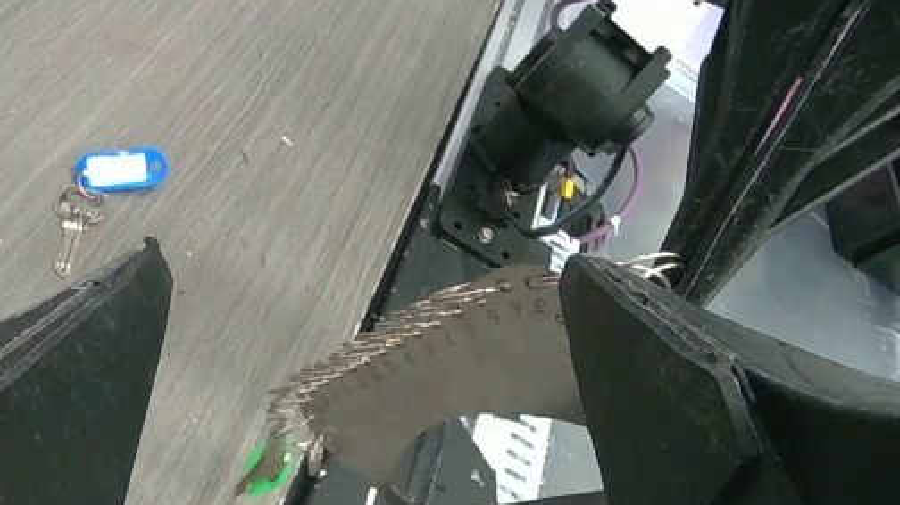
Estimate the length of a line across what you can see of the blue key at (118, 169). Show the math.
Physical size ≈ 4.8 cm
Edge pixels: (75, 172), (168, 167)
Apparent size = sqrt((168 - 75)^2 + (172 - 167)^2) = 93 px
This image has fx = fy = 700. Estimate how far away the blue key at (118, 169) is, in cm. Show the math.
Depth = focal length * physical size / apparent size = 700 * 4.8 / 93 = 36.1 cm
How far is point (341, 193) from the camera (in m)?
0.461
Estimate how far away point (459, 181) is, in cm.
50.5
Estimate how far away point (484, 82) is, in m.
0.588
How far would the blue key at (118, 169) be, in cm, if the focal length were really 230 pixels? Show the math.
Depth = focal length * physical size / apparent size = 230 * 4.8 / 93 = 11.9 cm
